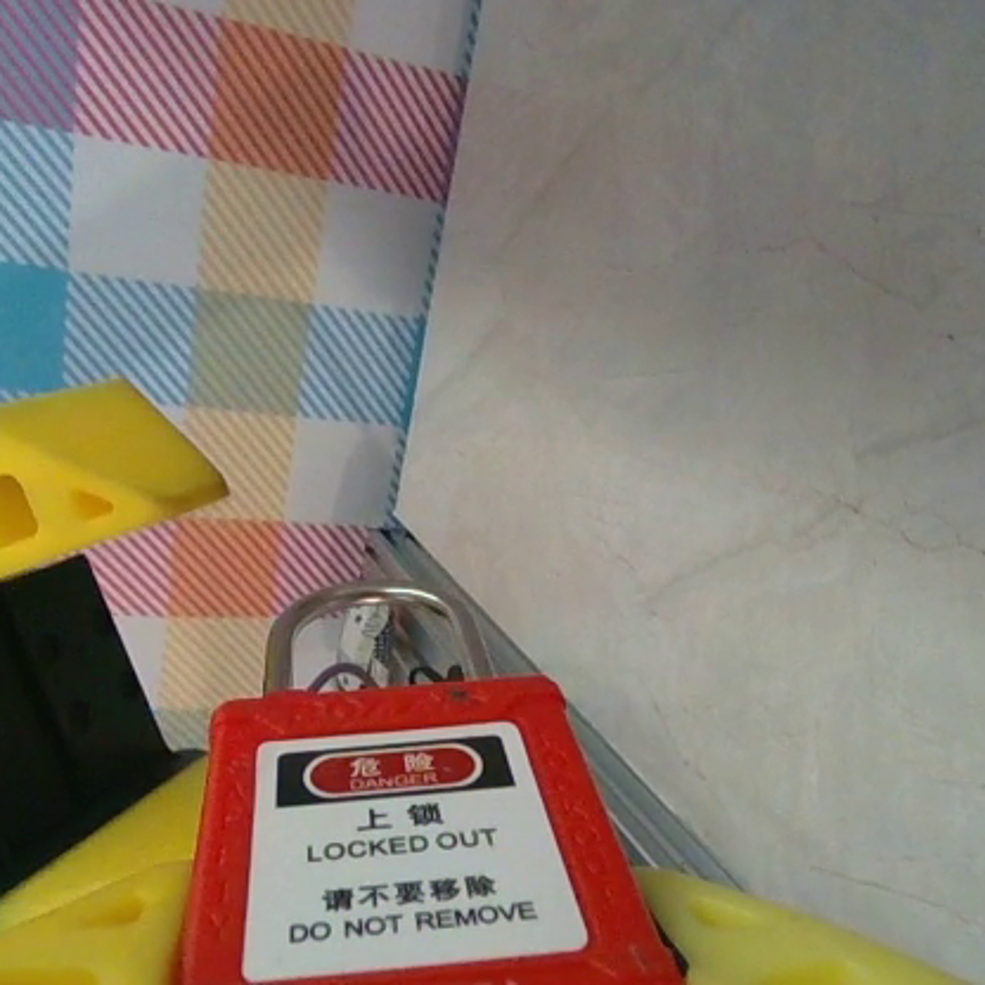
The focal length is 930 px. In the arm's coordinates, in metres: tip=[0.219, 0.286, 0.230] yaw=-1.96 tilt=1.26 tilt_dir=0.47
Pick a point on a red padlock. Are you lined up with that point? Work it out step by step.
Red padlock: at (427, 900)
Where the gripper would land, going straight down: right of the image
Error right in the image ≈ 0.016 m, ignoring height (the point only appears left of the landing spot because of the viewpoint)
Error up in the image ≈ 0.005 m
Image right, in the arm's axes = (cos(yaw), sin(yaw)) = (cos(-1.96), sin(-1.96)) = (-0.379, -0.925)
Image up, in the arm's axes = (-sin(yaw), cos(yaw)) = (0.925, -0.379)
Move = error right × image right + error up × image up = 0.016 × (-0.379, -0.925) + 0.005 × (0.925, -0.379) = (-0.001, -0.017) m
Goal = tip + move = (0.219, 0.286) + (-0.001, -0.017) = (0.218, 0.269) m
Distance to move = √((-0.001)² + (-0.017)²) = 0.017 m
Lined up (within 0.02 m)? 0.017 < 0.02, so yes
